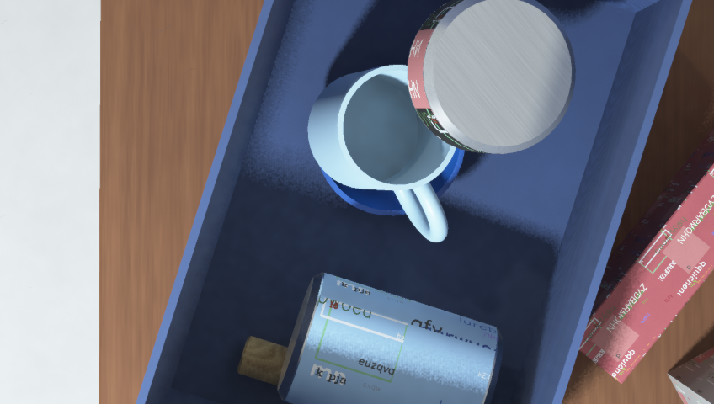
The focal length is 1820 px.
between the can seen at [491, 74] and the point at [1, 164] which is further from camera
point at [1, 164]

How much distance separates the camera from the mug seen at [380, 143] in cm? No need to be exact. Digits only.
104

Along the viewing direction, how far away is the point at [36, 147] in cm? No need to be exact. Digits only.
167

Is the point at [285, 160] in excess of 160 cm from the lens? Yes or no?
no

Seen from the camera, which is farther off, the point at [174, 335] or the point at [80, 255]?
point at [80, 255]

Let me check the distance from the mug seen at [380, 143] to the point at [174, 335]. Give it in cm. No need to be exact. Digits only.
17

